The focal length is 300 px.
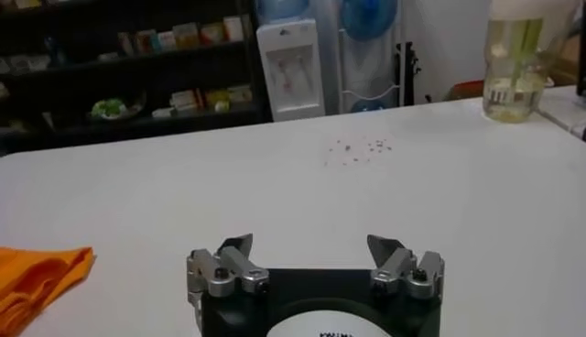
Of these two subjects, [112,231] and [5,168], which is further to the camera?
[5,168]

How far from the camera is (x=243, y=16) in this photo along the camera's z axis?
161.3 cm

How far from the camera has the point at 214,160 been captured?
563mm

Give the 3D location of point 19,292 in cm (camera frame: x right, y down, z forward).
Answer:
(-31.0, 13.7, 33.4)

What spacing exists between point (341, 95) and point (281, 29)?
1.719 feet

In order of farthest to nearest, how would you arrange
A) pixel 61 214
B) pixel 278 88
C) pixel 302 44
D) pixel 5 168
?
pixel 278 88 → pixel 302 44 → pixel 5 168 → pixel 61 214

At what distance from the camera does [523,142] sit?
453mm

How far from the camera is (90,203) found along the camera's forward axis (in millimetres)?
501

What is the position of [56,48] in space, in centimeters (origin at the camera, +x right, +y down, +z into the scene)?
(-141.0, -71.4, 174.5)

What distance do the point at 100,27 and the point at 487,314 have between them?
235.8 cm

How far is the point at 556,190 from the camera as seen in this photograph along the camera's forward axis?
358mm

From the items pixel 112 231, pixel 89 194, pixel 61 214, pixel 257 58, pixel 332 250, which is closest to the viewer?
pixel 332 250

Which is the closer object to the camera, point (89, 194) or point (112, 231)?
point (112, 231)

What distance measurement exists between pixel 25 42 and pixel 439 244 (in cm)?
265.0

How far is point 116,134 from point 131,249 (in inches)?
81.51

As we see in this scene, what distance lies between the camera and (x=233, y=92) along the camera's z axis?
190.5cm

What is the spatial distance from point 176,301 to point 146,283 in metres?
0.05

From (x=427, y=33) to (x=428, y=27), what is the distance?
0.04 m

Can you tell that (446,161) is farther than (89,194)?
No

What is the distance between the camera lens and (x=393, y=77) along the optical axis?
191.5cm

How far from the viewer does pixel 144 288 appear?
33.0 cm

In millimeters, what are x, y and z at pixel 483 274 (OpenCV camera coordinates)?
(177, 99, 281)

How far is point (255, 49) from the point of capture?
1.79 m
